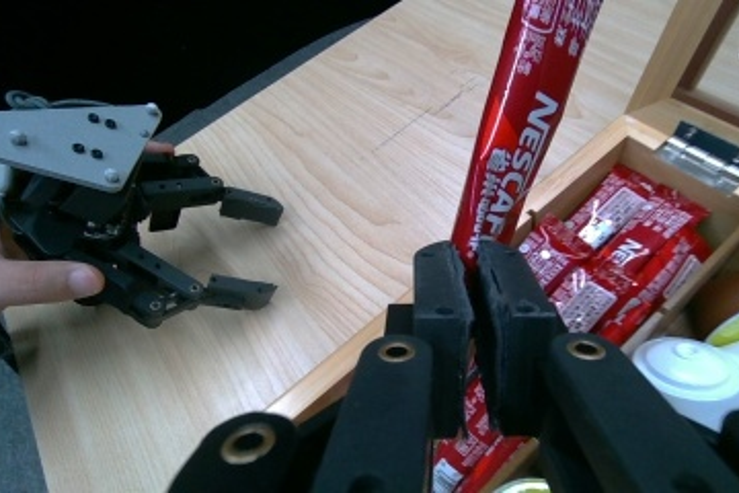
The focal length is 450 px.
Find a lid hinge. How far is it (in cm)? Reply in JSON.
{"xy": [707, 155], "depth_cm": 20.6}
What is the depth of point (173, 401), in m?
0.270
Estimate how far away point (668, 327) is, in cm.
21.8
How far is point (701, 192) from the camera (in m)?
0.210
